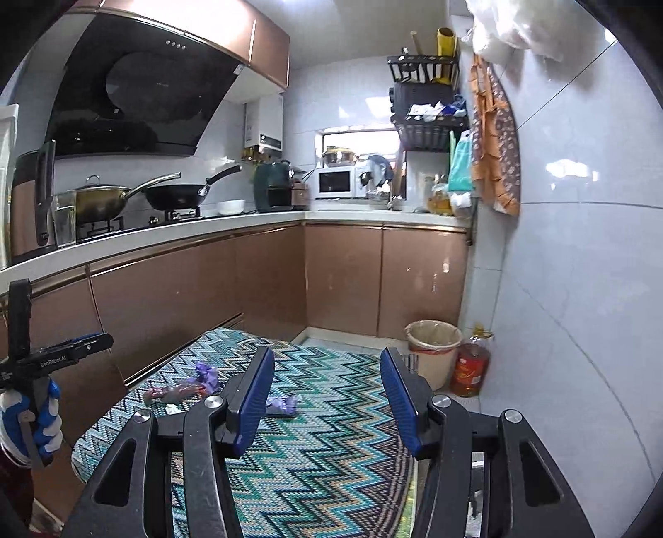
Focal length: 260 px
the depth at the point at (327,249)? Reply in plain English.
Its depth is about 144.3 centimeters.
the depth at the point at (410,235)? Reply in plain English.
Its depth is about 124.6 centimeters.
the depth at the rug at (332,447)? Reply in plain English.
Its depth is about 35.5 centimeters.
